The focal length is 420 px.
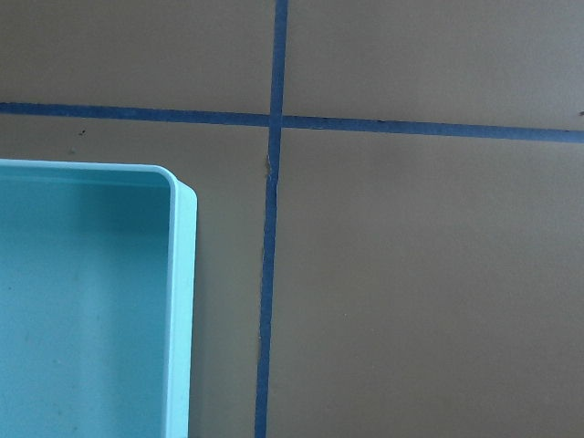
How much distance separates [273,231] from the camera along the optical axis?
36.4 cm

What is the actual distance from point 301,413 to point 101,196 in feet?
0.834

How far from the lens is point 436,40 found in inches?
14.23

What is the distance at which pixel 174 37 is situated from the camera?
357mm

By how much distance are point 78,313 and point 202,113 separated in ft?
0.657

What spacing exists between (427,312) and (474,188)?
0.116 meters

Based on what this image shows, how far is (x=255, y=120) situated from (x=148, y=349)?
0.215 metres

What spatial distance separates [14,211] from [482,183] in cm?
40.0

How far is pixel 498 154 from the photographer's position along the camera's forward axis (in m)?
0.365

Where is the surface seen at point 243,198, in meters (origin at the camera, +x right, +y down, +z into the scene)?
(-0.043, -0.016, 0.362)

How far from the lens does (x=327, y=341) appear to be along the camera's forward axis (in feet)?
1.206

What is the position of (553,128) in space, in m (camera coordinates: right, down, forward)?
(0.226, -0.078, 0.366)

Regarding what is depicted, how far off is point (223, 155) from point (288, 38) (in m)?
0.114

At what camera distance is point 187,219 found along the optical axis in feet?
1.081

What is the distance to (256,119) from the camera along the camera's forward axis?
36.0 cm

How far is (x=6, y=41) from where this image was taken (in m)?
0.354

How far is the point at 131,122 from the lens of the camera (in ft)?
1.176

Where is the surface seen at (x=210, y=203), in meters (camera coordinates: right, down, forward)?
(-0.071, -0.013, 0.362)
